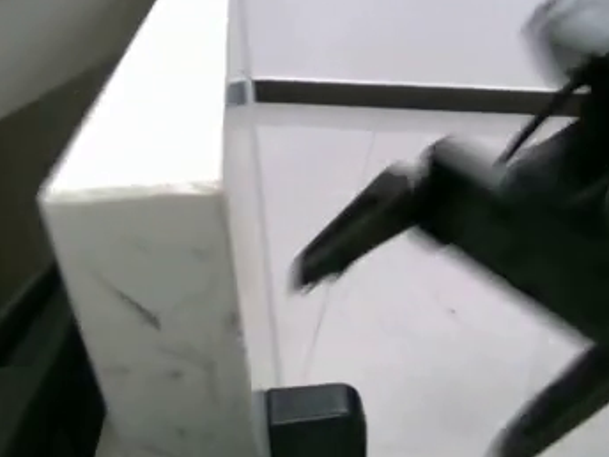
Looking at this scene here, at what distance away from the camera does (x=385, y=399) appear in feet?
2.984

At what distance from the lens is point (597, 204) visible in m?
0.219

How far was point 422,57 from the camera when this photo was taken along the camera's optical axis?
1724 millimetres

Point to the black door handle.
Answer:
(312,434)

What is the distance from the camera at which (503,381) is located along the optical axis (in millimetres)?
934

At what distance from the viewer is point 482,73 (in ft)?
5.728

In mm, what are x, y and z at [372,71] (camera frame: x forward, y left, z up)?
(1729, -207, 472)

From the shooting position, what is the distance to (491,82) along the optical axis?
1769 mm

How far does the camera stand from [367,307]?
108.8cm

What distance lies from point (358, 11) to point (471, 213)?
150.9cm

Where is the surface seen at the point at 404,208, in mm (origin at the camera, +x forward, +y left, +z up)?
(250, -44, 9)

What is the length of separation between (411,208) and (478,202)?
0.029 metres

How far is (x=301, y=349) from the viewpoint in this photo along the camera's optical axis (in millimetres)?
1010
